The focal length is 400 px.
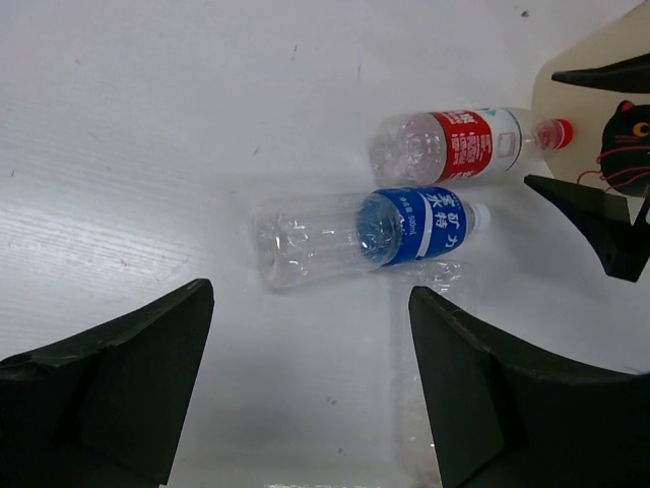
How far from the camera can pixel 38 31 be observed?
0.277 meters

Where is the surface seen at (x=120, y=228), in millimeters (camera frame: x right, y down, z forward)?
(-144, -14, 280)

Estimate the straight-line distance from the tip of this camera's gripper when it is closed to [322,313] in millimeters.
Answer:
183

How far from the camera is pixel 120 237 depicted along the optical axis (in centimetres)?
27.9

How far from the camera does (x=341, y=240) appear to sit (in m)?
0.344

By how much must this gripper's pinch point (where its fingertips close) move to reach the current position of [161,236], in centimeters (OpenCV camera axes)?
(-11.2, -2.5, 14.0)

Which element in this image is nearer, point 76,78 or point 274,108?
point 76,78

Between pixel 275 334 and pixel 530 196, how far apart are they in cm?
32.3

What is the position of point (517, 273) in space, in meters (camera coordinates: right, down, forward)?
(0.203, 0.028, 0.419)

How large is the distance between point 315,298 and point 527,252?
25.0 centimetres

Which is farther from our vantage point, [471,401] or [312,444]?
[312,444]

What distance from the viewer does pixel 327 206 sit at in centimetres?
34.3

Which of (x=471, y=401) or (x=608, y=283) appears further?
(x=608, y=283)

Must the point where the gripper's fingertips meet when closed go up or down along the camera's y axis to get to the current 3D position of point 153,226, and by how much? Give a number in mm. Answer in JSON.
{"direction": "up", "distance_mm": 32}

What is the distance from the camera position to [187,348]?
125 millimetres

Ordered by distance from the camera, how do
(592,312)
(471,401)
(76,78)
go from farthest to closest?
1. (592,312)
2. (76,78)
3. (471,401)

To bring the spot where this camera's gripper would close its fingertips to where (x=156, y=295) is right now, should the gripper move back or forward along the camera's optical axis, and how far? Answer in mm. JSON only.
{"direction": "forward", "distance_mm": 134}

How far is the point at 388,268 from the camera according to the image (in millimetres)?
359

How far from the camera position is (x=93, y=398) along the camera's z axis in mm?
75

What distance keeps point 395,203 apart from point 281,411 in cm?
18.0

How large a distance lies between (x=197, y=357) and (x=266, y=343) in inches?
6.98

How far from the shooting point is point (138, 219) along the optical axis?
28.5cm

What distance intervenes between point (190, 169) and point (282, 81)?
0.114 meters

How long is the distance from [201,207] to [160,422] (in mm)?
218

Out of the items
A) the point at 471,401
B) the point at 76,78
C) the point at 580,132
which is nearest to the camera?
the point at 471,401

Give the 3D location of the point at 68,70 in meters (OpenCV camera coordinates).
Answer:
(-0.183, -0.126, 0.281)

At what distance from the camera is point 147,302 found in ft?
0.919
